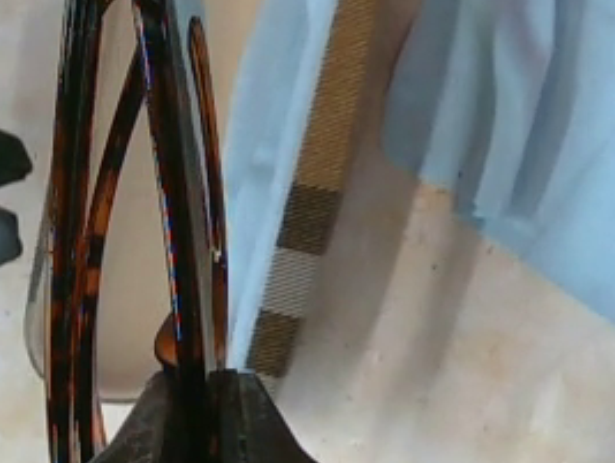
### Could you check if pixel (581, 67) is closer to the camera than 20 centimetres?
no

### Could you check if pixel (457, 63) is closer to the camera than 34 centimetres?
yes

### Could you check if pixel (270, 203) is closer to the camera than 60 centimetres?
yes

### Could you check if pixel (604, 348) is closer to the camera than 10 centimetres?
no

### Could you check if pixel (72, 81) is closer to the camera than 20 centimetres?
yes

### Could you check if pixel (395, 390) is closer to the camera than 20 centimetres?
no

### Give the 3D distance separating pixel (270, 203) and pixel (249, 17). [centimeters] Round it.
Around 8 centimetres, point to point.

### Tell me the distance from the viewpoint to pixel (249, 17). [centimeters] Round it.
I'd say 28 centimetres.

